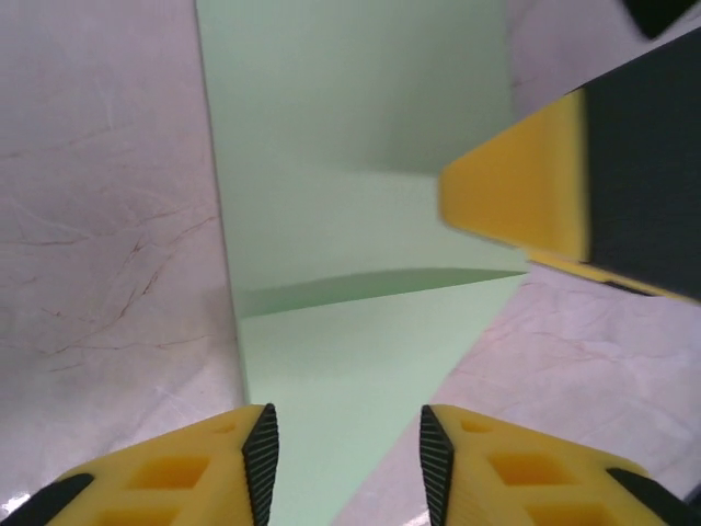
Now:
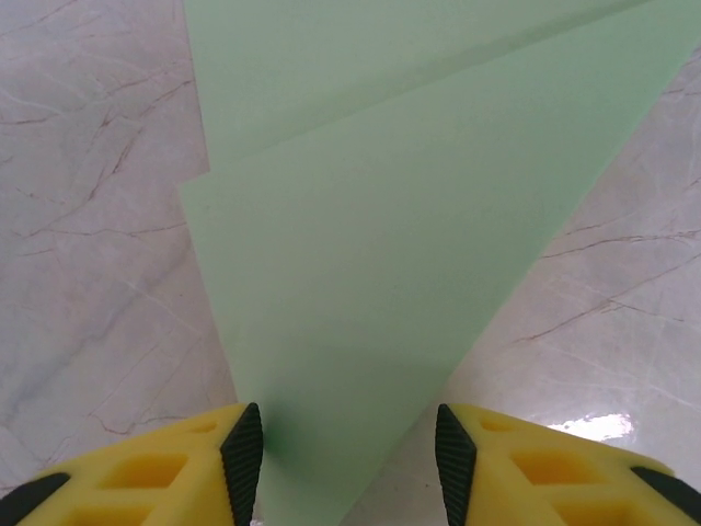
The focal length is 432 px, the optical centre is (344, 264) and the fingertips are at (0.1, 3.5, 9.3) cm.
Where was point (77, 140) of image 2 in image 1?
[108, 263]
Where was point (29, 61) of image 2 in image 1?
[57, 184]
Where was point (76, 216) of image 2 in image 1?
[106, 333]
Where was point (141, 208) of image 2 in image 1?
[169, 324]
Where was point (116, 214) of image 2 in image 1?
[146, 329]
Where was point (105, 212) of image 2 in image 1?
[135, 328]
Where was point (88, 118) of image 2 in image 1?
[119, 244]
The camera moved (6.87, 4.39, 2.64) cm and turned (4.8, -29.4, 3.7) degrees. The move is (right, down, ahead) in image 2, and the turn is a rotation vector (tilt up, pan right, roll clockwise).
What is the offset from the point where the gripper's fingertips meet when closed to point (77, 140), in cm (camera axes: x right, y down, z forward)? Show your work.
Same point in image 1: (108, 263)
Lens distortion: small
Without the rotation = (108, 263) rotated by (-4.8, 29.4, -3.7) degrees = (351, 305)
Disparity in x = 351 - 77 = 274 px
Pixels from centre = 351 - 344 = 7 px
Depth = (focal length * move right - pixels from centre * move ahead) / disparity = (432 * 6.87 - 7 * 2.64) / 274 = (2967.84 - 18.48) / 274 = 2949.36 / 274 = 10.8 cm
Right of the camera = (x - centre x) * depth / focal length = (77 - 344) * 10.8 / 432 = -6.7 cm
Down from the camera = (y - centre y) * depth / focal length = (140 - 264) * 10.8 / 432 = -3.1 cm
Offset = (right, down, depth) - fingertips = (-6.7, -3.1, 10.8) - (0.1, 3.5, 9.3) = (-6.8, -6.6, 1.5) cm
Would the fingertips close on that exact spot? no
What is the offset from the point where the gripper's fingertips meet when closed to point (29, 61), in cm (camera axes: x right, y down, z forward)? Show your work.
Same point in image 1: (57, 184)
Lens distortion: small
Without the rotation = (57, 184) rotated by (-4.8, 29.4, -3.7) degrees = (311, 241)
Disparity in x = 311 - 29 = 282 px
Pixels from centre = 311 - 344 = -33 px
Depth = (focal length * move right - pixels from centre * move ahead) / disparity = (432 * 6.87 - (-33) * 2.64) / 282 = (2967.84 - (-87.12)) / 282 = 3054.96 / 282 = 10.8 cm
Right of the camera ≈ -8.0 cm
Down from the camera ≈ -5.2 cm
Offset = (right, down, depth) - fingertips = (-8.0, -5.2, 10.8) - (0.1, 3.5, 9.3) = (-8.1, -8.7, 1.5) cm
Would the fingertips close on that exact spot? no
